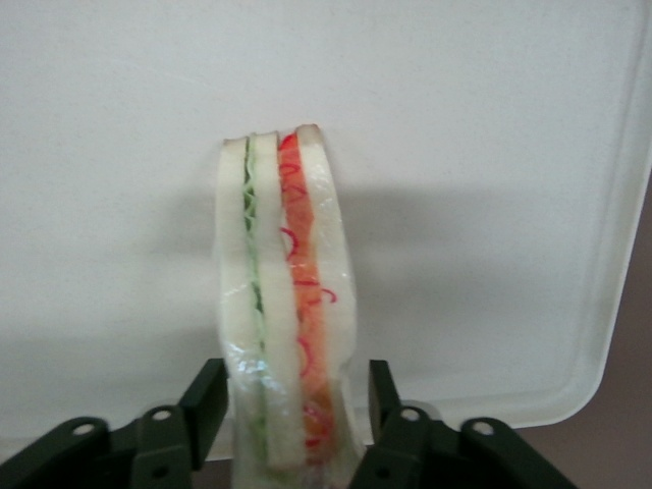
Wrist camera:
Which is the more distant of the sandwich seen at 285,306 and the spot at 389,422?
the sandwich seen at 285,306
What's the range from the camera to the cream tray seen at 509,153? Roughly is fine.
approximately 208 millimeters
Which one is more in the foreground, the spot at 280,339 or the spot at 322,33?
the spot at 280,339
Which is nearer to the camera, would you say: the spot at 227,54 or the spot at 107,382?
the spot at 227,54
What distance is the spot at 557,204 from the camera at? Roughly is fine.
approximately 221 millimeters
